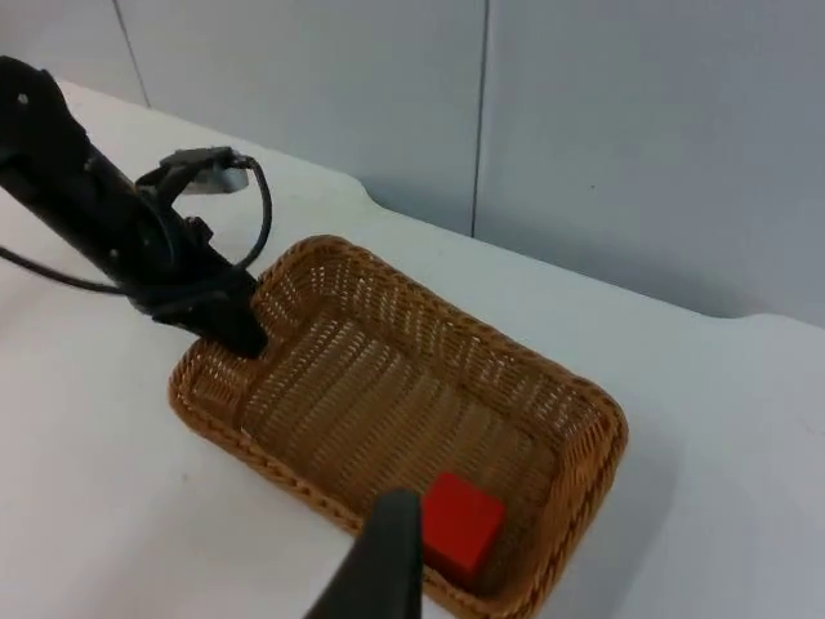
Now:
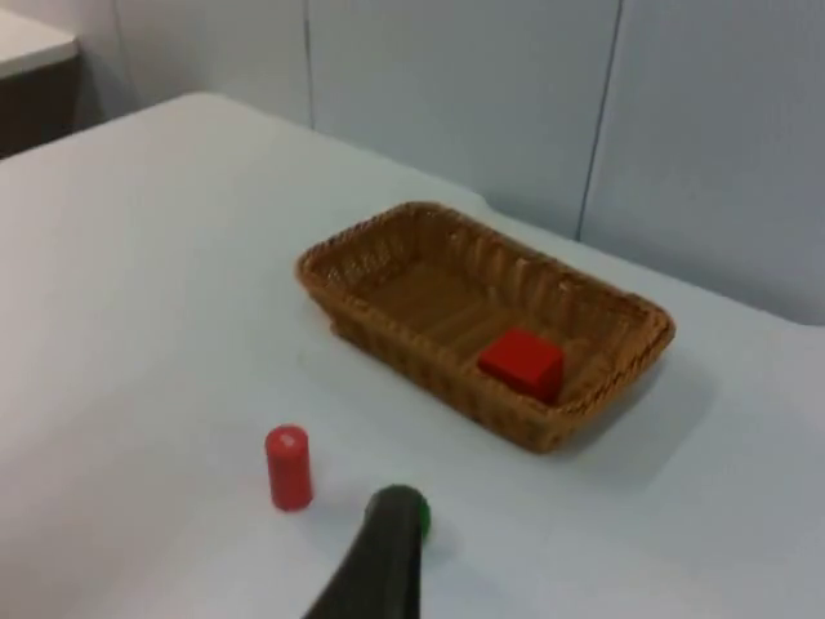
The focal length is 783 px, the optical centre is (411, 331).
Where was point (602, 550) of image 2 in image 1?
out of view
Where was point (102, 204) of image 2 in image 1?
out of view
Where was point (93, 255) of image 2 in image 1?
out of view
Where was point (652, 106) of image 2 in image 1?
[538, 101]
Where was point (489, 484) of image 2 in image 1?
out of view
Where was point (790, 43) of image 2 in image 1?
[691, 37]
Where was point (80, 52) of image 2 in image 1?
out of view
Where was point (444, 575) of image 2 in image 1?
out of view
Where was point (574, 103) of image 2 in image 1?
[449, 95]
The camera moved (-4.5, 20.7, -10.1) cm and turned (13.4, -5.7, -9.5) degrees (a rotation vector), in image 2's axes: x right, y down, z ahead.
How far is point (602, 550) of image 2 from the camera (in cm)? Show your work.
In image 1: out of view, so can't triangulate
Depth by eye ≈ 53.7 cm
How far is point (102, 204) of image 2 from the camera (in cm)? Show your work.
In image 1: out of view, so can't triangulate
Depth by eye ≈ 88.2 cm
